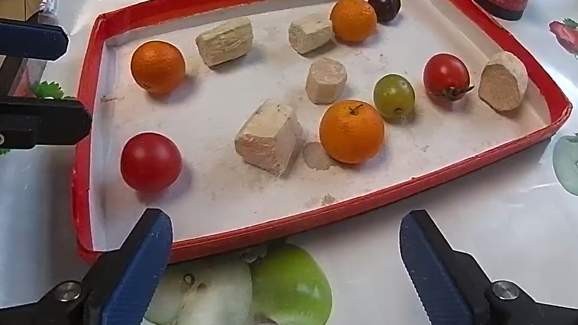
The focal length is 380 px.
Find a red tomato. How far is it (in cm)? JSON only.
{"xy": [152, 158], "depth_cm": 18.1}
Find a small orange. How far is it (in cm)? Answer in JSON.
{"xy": [351, 131], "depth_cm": 19.3}
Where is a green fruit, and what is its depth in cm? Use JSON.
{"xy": [292, 292], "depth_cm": 16.2}
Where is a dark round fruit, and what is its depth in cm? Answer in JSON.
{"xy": [385, 2], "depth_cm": 28.8}
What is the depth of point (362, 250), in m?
0.176
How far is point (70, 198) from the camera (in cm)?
19.3
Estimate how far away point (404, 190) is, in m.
0.172
